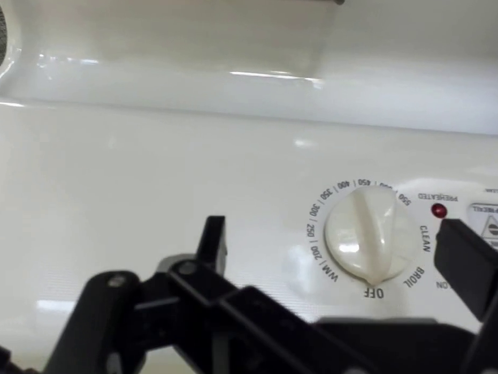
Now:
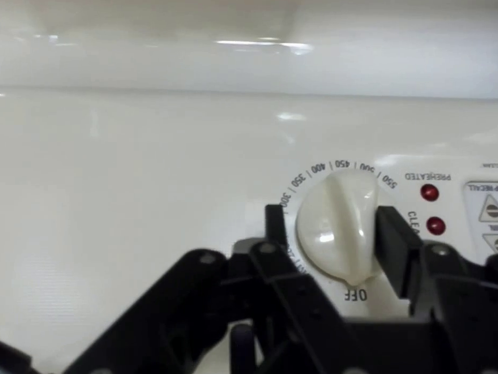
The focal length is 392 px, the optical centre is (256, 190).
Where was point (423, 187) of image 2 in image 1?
[434, 205]
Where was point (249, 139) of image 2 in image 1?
[284, 157]
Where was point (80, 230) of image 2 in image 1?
[141, 225]
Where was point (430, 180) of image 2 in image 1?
[440, 200]
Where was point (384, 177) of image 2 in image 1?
[400, 195]
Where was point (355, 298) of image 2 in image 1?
[373, 296]
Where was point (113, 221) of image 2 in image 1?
[169, 219]
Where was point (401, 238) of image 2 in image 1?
on the gripper
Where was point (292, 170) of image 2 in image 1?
[319, 186]
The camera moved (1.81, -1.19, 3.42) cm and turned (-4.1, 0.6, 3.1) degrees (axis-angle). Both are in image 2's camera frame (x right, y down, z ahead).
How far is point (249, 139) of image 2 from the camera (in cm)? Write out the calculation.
Same point in image 1: (284, 157)
Lens distortion: small
With the camera's turn undone = (284, 157) rotated by (4.1, -0.6, -3.1) degrees = (278, 127)
Shift in x = 278 - 249 = 29 px
Pixels from centre = 278 - 256 = 22 px
Depth = (focal length * move right - pixels from centre * move ahead) / shift = (392 * 1.81 - 22 * 3.42) / 29 = (709.52 - 75.24) / 29 = 634.28 / 29 = 21.9 cm
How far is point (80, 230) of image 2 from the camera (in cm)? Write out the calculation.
Same point in image 1: (141, 225)
Lens distortion: small
With the camera's turn undone = (141, 225) rotated by (4.1, -0.6, -3.1) degrees = (138, 203)
Shift in x = 138 - 80 = 58 px
Pixels from centre = 138 - 256 = -118 px
Depth = (focal length * move right - pixels from centre * move ahead) / shift = (392 * 1.81 - (-118) * 3.42) / 58 = (709.52 - (-403.56)) / 58 = 1113.08 / 58 = 19.2 cm
